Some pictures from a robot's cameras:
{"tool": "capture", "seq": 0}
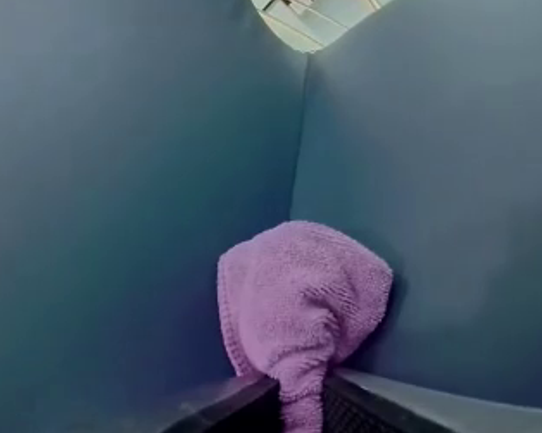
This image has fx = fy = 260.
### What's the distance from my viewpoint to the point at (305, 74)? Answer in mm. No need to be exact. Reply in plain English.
Looks like 245mm.

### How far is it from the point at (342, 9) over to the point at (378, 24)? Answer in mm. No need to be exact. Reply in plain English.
Straight line: 1730mm.

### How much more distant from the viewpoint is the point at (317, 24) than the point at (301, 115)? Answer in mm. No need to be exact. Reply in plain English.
Estimated 1425mm.

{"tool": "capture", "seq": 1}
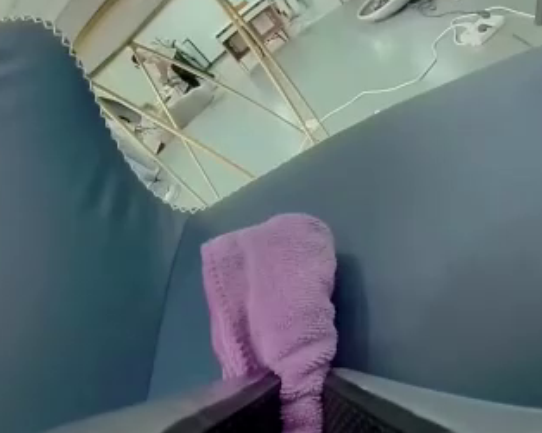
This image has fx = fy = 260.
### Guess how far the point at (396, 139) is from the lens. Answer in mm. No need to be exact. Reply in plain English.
Depth: 155mm.

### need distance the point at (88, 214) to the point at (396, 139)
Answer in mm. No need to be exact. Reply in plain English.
It comes to 230mm.

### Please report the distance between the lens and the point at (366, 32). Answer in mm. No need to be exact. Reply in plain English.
The point at (366, 32) sits about 1320mm away.

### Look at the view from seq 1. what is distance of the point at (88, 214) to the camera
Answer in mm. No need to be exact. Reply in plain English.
Around 185mm.

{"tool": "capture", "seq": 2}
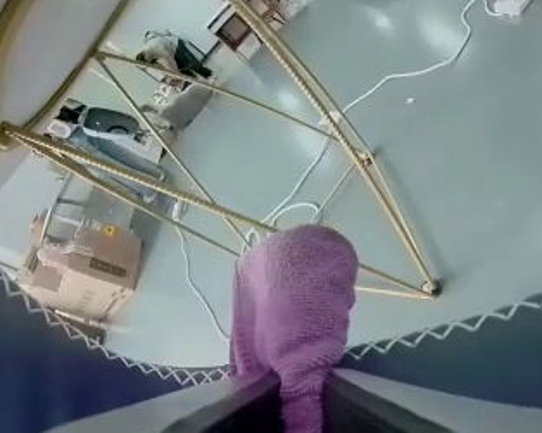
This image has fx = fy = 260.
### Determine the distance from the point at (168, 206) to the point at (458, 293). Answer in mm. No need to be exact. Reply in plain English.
1862mm

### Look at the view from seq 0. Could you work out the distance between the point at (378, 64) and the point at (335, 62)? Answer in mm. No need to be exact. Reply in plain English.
It comes to 51mm.

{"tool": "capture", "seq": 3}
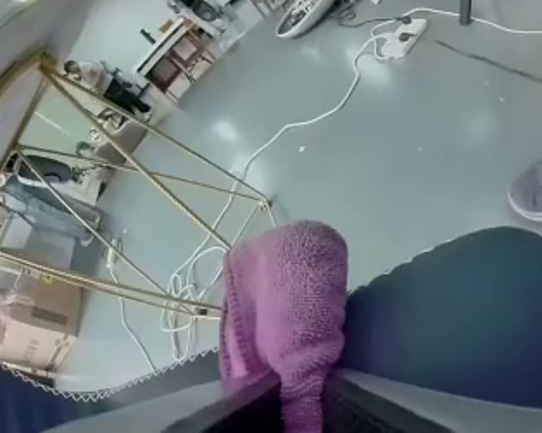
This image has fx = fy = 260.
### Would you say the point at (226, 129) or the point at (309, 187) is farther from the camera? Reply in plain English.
The point at (226, 129) is the farther one.

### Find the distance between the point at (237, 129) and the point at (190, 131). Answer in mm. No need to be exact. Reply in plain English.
Looks like 561mm.

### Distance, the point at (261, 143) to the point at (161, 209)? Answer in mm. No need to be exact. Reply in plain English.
702mm

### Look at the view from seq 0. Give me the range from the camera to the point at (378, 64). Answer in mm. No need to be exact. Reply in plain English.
I'd say 184mm.

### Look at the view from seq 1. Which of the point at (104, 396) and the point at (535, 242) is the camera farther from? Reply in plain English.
I think the point at (104, 396).

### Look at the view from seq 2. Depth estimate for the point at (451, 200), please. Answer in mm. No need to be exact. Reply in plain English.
That's 482mm.

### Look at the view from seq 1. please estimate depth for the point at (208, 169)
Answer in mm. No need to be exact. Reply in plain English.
Close to 1578mm.

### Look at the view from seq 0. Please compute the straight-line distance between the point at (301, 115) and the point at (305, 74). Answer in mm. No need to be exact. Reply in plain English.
Around 60mm.

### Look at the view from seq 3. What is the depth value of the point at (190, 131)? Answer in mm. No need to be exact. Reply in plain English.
Approximately 1638mm.

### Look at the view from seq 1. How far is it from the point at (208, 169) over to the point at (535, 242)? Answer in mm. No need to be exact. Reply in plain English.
That's roughly 1607mm.

